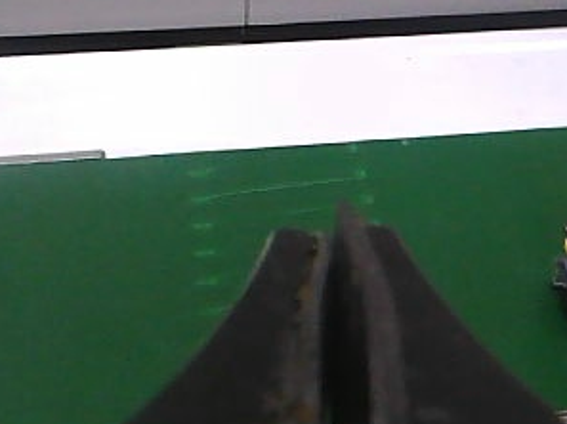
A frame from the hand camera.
Looking through the camera, pixel 336,300 is about 11.8 centimeters away.
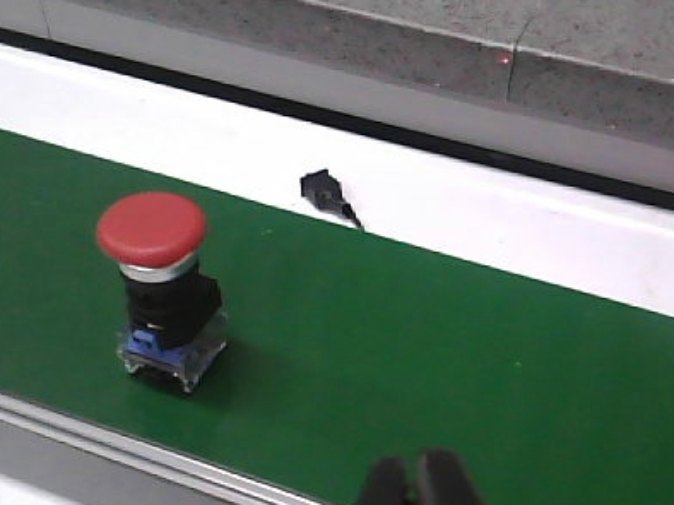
Looking through the camera, pixel 79,53 is about 67.6 centimeters away.
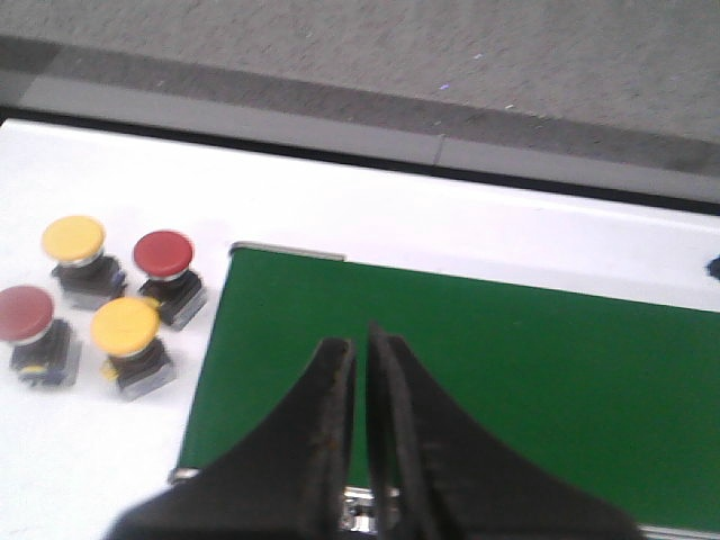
Looking through the camera, pixel 698,493 is about 31.7 centimeters away.
